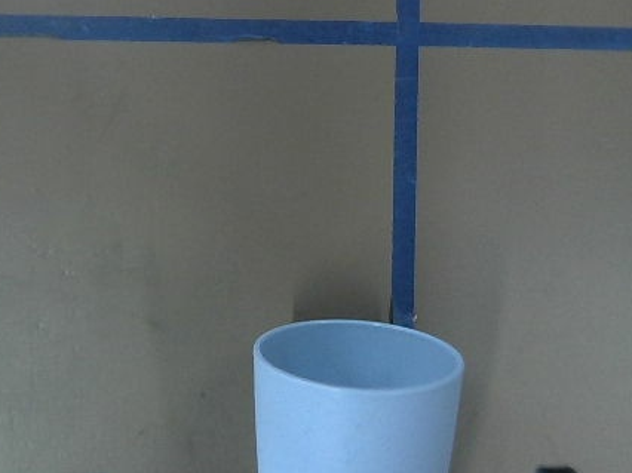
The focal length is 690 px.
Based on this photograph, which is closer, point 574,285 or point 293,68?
point 293,68

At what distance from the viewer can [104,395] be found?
0.29 m

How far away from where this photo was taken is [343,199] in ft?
0.96

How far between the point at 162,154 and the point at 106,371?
9.5 cm

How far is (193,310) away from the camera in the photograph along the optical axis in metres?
0.29

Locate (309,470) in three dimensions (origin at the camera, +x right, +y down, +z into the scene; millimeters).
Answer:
(-2, 80, 235)

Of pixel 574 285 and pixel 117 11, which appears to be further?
pixel 574 285

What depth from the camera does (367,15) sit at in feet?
0.94

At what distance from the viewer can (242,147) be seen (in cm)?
28.7

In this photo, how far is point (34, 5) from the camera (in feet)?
0.89

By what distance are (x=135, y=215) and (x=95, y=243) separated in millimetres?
21

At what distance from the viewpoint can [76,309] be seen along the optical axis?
0.28 m

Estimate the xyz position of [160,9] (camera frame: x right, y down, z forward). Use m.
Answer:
(-0.063, -0.093, 0.278)

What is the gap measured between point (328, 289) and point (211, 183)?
0.07 metres

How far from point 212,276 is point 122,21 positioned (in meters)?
0.11

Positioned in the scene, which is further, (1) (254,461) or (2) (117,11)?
(1) (254,461)

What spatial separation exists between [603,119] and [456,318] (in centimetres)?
10.5

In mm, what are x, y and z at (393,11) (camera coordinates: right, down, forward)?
(32, -93, 288)

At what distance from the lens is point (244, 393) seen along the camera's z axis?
297mm

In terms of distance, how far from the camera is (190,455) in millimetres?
297

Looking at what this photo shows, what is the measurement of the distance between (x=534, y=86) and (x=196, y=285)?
165mm
